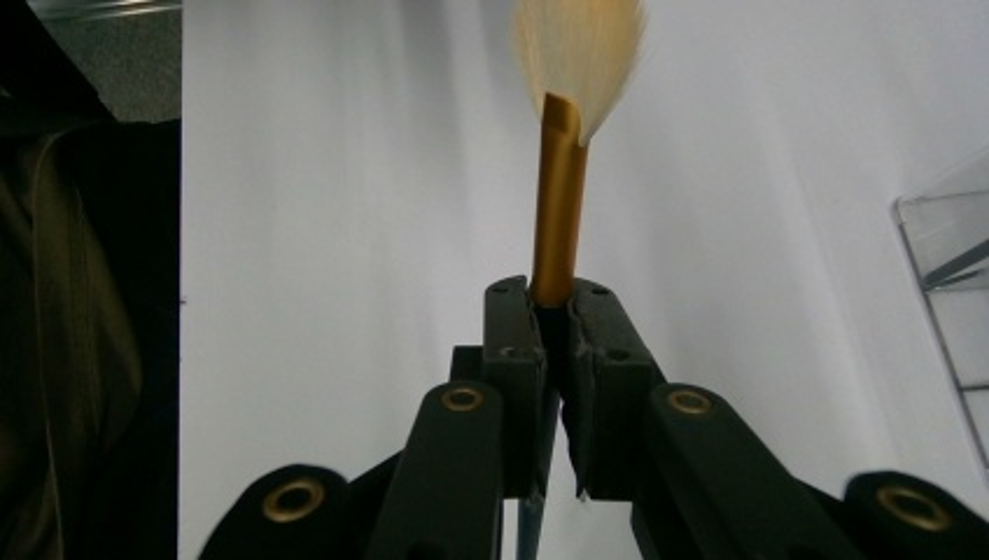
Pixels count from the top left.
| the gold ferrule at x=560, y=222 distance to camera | 9.2 cm |
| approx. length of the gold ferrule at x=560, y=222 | 4.0 cm |
